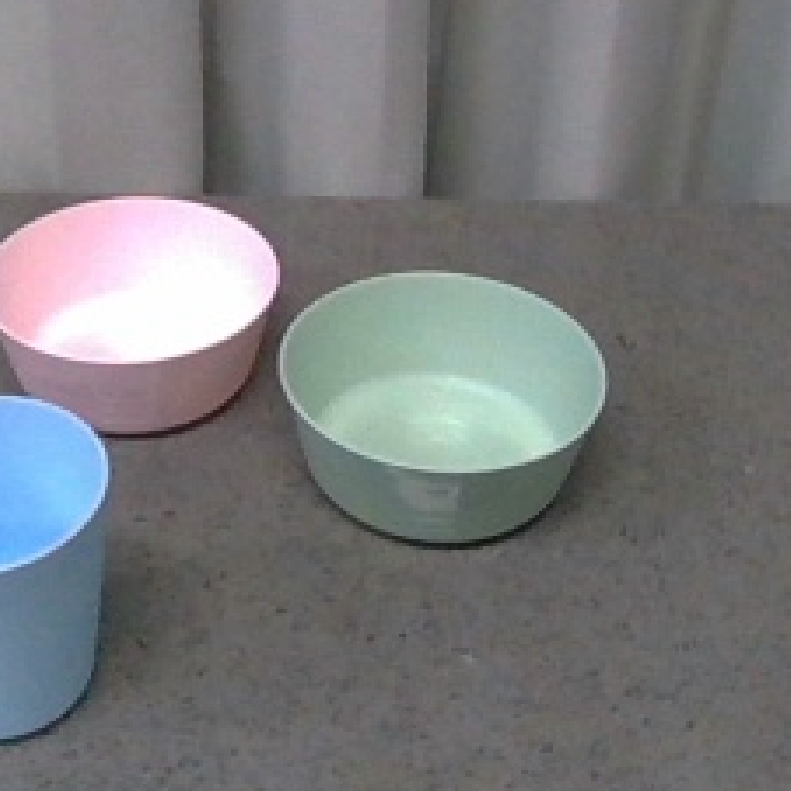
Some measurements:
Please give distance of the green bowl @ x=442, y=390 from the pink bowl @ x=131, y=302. About 14.3 centimeters apart.
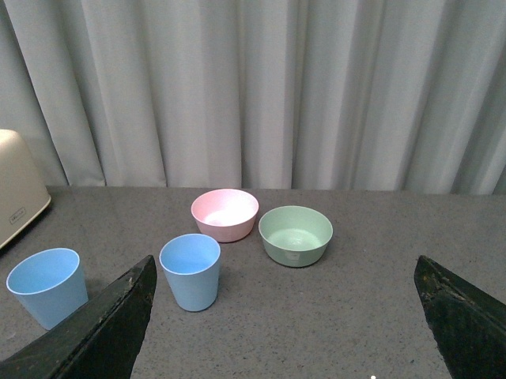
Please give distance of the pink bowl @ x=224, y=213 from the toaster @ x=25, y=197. About 35.9 centimeters apart.
